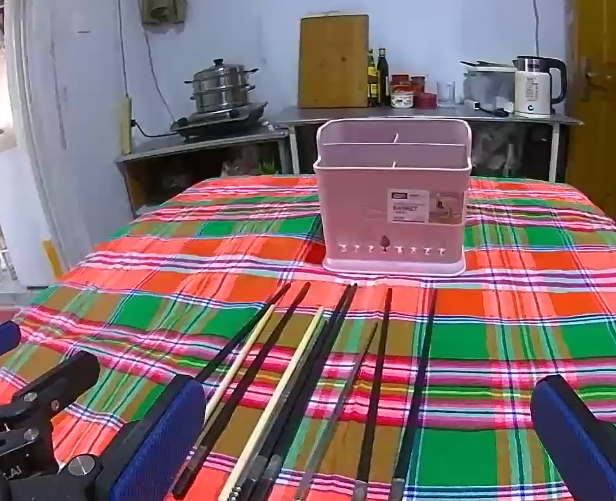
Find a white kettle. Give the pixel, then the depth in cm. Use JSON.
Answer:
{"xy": [536, 86], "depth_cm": 118.1}

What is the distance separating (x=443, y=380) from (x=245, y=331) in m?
0.167

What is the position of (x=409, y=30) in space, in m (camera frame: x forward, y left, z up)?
(1.569, -0.428, 1.011)

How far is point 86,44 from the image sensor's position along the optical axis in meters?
1.213

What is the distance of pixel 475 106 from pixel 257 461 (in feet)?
5.471

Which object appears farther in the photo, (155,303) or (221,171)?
(221,171)

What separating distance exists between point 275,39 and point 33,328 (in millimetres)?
1703

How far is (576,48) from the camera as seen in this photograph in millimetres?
1174

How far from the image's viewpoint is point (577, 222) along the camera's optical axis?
1.391 feet

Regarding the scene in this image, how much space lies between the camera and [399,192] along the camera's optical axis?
1.160ft

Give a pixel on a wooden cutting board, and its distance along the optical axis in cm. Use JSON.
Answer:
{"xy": [332, 61], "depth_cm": 164.7}

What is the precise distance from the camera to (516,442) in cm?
19.0

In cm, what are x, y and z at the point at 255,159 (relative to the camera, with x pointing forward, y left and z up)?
(151.7, 21.0, 35.3)

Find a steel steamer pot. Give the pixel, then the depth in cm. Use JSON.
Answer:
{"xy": [223, 86], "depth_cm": 149.8}

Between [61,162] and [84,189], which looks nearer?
[61,162]

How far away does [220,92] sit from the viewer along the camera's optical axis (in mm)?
1509

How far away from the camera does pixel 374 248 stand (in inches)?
15.36

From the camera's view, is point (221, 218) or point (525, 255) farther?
point (221, 218)

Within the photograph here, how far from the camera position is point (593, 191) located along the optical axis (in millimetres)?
1387

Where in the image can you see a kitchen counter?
(432, 116)

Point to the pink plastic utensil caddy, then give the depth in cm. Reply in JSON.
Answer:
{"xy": [394, 196], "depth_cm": 35.7}

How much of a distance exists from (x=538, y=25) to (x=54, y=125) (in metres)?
2.087
